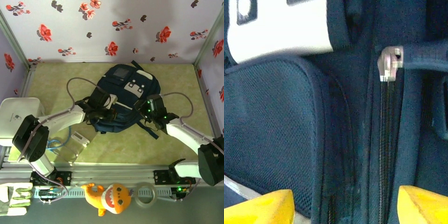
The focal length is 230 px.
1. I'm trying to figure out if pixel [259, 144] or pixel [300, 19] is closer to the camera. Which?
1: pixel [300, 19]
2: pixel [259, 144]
1
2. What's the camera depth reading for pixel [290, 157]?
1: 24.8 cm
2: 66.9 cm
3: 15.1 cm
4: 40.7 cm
3
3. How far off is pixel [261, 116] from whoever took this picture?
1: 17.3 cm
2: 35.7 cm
1
